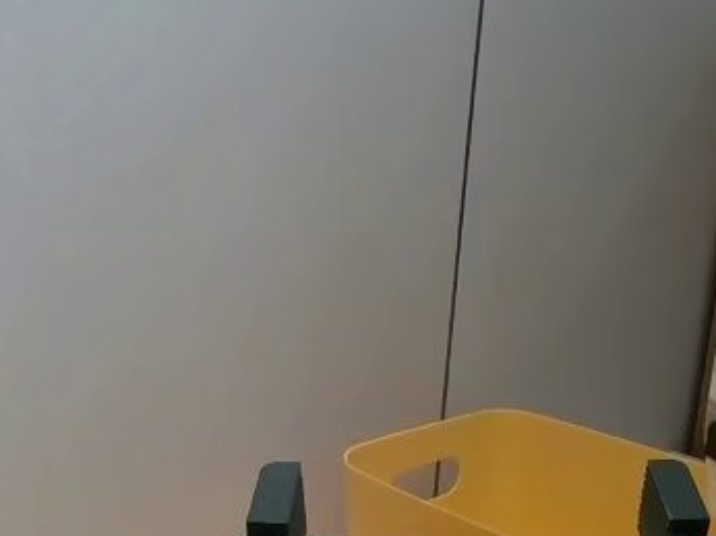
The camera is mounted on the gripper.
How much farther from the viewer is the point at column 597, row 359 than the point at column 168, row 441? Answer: Around 298 mm, I think.
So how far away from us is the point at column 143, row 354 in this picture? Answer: The depth is 451 mm.
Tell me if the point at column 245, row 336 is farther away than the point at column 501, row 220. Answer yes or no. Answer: no
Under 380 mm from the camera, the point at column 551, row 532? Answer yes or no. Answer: no
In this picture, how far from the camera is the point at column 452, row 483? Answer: Roughly 647 mm.
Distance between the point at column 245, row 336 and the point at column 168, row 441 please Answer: I'd say 74 mm.
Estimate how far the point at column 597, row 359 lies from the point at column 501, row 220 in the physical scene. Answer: About 215 mm apart.
